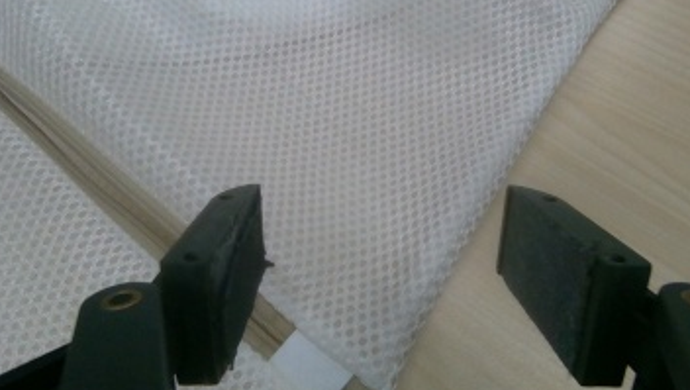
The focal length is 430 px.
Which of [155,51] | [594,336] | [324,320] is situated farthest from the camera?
[155,51]

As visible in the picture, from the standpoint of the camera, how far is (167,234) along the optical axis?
0.163m

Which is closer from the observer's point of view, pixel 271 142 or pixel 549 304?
pixel 549 304

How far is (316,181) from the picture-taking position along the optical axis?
0.173 m

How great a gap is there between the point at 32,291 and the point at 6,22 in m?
0.137

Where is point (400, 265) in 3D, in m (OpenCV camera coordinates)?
(0.020, 0.026, 0.158)

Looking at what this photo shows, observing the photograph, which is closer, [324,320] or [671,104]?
[324,320]

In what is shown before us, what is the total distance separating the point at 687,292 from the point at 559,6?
18.3 cm

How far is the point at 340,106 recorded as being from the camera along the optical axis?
0.616ft

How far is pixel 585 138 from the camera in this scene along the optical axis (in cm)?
18.2

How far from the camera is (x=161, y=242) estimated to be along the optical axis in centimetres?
16.2

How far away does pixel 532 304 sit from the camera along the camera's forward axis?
0.091m

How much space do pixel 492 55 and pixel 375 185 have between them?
88 mm

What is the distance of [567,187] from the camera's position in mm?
173

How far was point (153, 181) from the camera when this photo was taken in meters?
0.172

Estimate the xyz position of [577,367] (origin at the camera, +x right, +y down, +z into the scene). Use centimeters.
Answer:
(4.2, 3.1, 7.7)

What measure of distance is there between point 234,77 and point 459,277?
0.131 meters

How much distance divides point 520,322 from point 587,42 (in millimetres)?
140

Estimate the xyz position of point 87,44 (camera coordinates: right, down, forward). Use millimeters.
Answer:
(-121, -71, 196)

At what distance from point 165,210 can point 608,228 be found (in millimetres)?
173

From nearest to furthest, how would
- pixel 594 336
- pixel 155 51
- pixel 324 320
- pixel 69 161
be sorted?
1. pixel 594 336
2. pixel 324 320
3. pixel 69 161
4. pixel 155 51

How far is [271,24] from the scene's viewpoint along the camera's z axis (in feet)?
0.668
